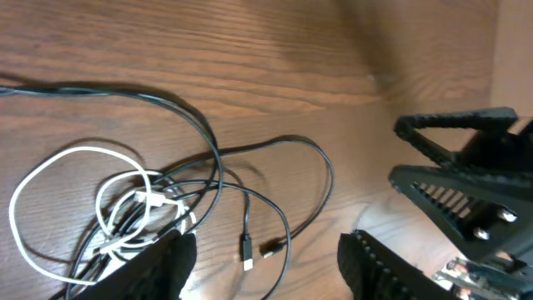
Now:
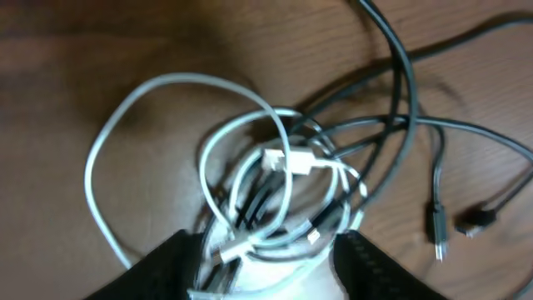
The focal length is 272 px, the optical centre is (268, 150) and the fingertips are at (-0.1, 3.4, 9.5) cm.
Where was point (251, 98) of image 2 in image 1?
[131, 163]
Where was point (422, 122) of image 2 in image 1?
[226, 186]
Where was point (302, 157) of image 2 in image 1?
[157, 197]
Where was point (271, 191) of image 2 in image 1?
[139, 215]
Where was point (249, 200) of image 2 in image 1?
[123, 220]
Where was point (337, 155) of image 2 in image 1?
[180, 198]
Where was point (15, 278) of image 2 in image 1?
out of view
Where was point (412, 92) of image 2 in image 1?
[221, 170]
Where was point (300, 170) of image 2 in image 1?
[156, 204]
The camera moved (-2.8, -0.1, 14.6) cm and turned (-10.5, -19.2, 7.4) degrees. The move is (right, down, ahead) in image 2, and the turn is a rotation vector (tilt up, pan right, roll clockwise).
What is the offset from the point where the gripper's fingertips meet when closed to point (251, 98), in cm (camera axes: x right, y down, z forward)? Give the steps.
In image 1: (131, 163)
Lens distortion: small
Corrected for the turn = (131, 163) rotated by (10.5, 19.2, -7.4) degrees = (231, 124)
Disparity in y = 124 − 98 = 26 px
Pixels from centre = 124 − 150 = -26 px
Depth = (focal length × move down − pixels from centre × move ahead) ÷ disparity = (272 × (-0.1) − (-26) × 14.6) ÷ 26 = (-27.2 − (-379.6)) ÷ 26 = 352.4 ÷ 26 = 13.6 cm
Right of the camera = (x − centre x) × depth ÷ focal length = (251 − 268) × 13.6 ÷ 272 = -0.8 cm
Down from the camera = (y − centre y) × depth ÷ focal length = (98 − 150) × 13.6 ÷ 272 = -2.6 cm
Offset = (right, down, depth) − fingertips = (-0.8, -2.6, 13.6) − (-0.1, 3.4, 9.5) = (-0.7, -6.0, 4.1) cm
Between the fingers? no
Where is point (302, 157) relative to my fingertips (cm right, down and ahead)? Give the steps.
In image 1: (157, 197)
Lens distortion: small
Corrected for the turn = (157, 197) rotated by (10.5, 19.2, -7.4) degrees = (258, 152)
Disparity in x = 258 − 302 = -44 px
Pixels from centre = 258 − 268 = -10 px
Depth = (focal length × move right − pixels from centre × move ahead) ÷ disparity = (272 × (-2.8) − (-10) × 14.6) ÷ (-44) = (-761.6 − (-146)) ÷ (-44) = -615.6 ÷ (-44) = 14.0 cm
Right of the camera = (x − centre x) × depth ÷ focal length = (302 − 268) × 14.0 ÷ 272 = 1.8 cm
Down from the camera = (y − centre y) × depth ÷ focal length = (157 − 150) × 14.0 ÷ 272 = 0.4 cm
Offset = (right, down, depth) − fingertips = (1.8, 0.4, 14.0) − (-0.1, 3.4, 9.5) = (1.9, -3.0, 4.5) cm
Between the fingers? no
